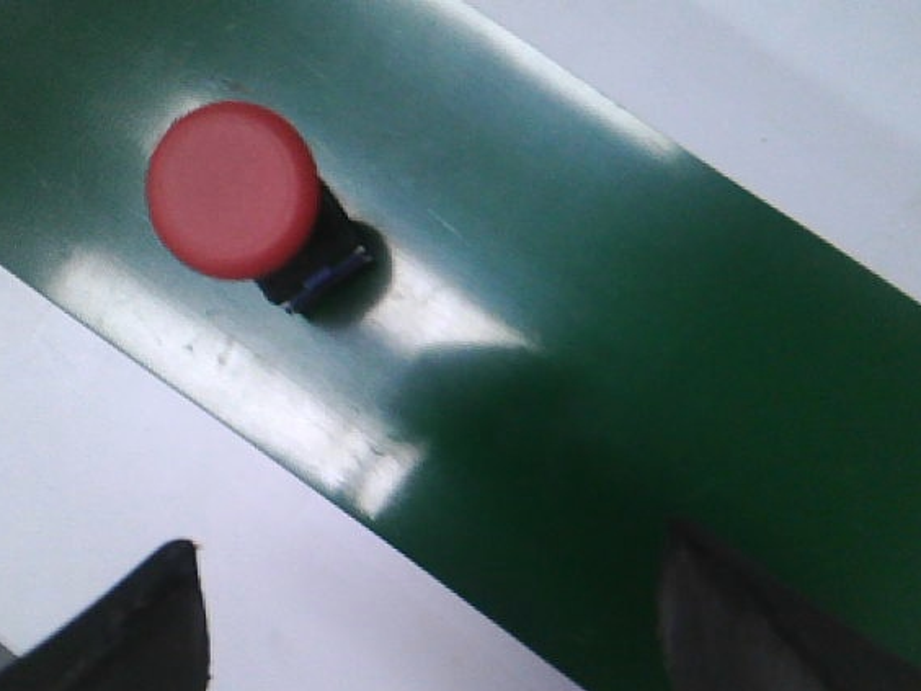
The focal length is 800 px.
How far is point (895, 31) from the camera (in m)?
0.302
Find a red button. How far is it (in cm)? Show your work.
Position in the image: (234, 187)
Opposite edges: (171, 127), (295, 252)
Span in the image = √((295 - 171)² + (252 - 127)²) = 176 px
Physical span ≈ 3.5 cm
Distance = focal length × physical span / span in the image = 800 × 3.5 / 176 = 15.9 cm
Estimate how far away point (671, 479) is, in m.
0.239
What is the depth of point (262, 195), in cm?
16.1
